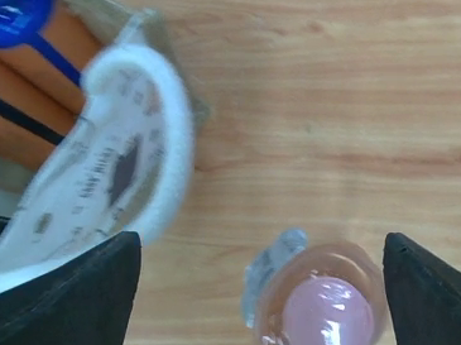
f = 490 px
Looking at this frame, how far are the fingertips from the pink-capped bottle?
(A) 0.028 metres
(B) 0.013 metres
(C) 0.042 metres
(D) 0.019 metres
(C) 0.042 metres
